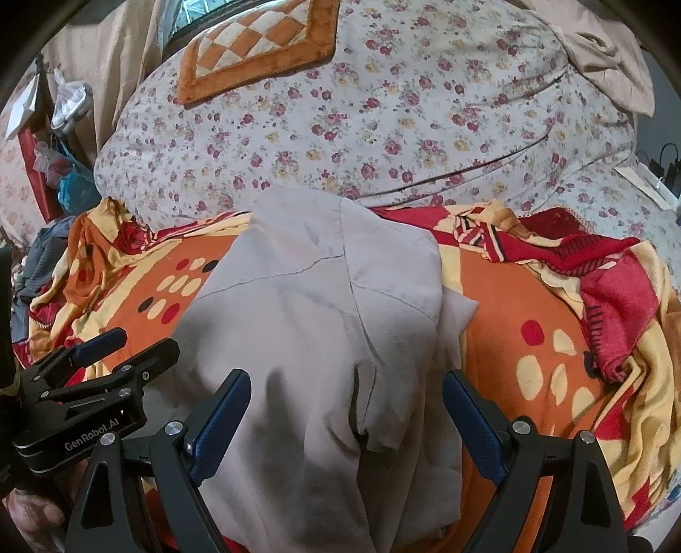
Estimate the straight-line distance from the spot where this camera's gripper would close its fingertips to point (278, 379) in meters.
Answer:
0.036

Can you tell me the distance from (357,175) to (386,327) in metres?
0.353

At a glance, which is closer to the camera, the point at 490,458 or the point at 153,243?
the point at 490,458

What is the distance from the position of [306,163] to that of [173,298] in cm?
31.3

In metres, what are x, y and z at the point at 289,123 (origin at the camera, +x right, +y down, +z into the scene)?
(-0.099, -0.333, 0.404)

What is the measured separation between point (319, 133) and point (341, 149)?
0.056 meters

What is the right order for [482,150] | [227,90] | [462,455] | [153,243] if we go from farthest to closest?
[153,243] → [227,90] → [482,150] → [462,455]

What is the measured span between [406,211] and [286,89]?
341 mm

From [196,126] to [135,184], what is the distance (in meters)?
0.264

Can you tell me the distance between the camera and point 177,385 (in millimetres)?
154

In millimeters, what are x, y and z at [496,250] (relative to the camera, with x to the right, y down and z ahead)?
(195, -65, 288)

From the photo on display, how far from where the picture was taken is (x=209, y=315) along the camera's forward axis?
0.180 metres

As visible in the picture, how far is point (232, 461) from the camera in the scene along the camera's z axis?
109mm

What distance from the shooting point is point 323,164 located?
0.410m

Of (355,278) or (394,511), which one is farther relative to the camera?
(355,278)

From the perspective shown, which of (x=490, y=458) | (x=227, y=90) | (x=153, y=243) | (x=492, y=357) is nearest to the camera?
(x=490, y=458)

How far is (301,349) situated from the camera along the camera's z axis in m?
0.141

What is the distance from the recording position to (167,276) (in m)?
0.366

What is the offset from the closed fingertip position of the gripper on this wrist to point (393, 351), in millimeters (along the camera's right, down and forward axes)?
(23, -13, -7)

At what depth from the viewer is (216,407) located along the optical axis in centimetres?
8.0

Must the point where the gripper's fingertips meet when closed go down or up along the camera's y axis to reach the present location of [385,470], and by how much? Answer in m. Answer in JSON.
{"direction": "down", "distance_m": 0.043}

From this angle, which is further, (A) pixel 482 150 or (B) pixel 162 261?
(B) pixel 162 261

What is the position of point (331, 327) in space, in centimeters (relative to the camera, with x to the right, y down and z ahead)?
(-0.6, 1.4, 14.2)

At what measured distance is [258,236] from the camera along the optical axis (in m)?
0.232

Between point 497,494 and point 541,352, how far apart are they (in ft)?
0.627

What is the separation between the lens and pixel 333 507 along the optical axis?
8.3cm

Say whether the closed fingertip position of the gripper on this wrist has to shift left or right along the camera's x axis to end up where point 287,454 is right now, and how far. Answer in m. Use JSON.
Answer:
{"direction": "left", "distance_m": 0.027}
